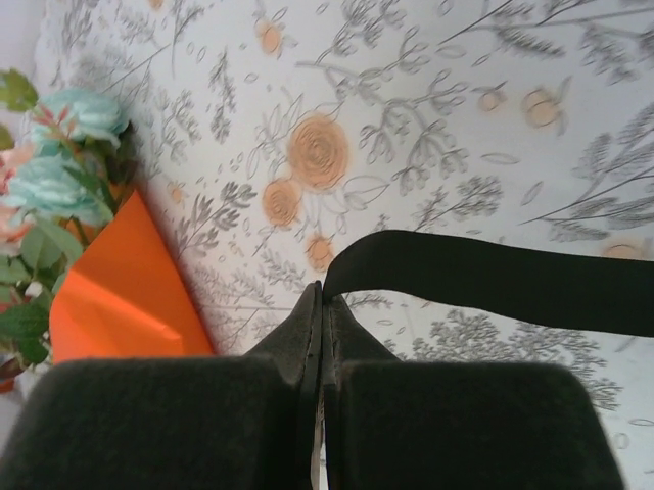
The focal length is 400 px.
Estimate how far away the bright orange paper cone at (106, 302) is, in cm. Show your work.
Physical span ≈ 9.8 cm
Edges: (50, 328), (177, 271)
Span in the image = √((177 - 50)² + (328 - 271)²) = 139 px
Depth = focal length × physical span / span in the image = 400 × 9.8 / 139 = 28.2 cm
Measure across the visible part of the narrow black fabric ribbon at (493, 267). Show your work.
Physical span ≈ 3.1 cm
Edges: (488, 311), (496, 244)
Span in the image = √((496 - 488)² + (311 - 244)²) = 67 px
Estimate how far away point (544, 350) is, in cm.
16.9
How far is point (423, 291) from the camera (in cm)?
19.2
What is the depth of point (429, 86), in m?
0.17
